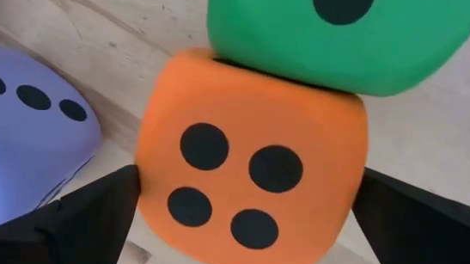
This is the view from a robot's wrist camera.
- offset from gripper axis to the green die located at column 333, row 24: Right by 18 mm, then up by 56 mm.
- offset from gripper axis to the orange die located at column 252, row 162: Right by 1 mm, then up by 15 mm.
- the orange die located at column 252, row 162 range from camera: 89 mm.
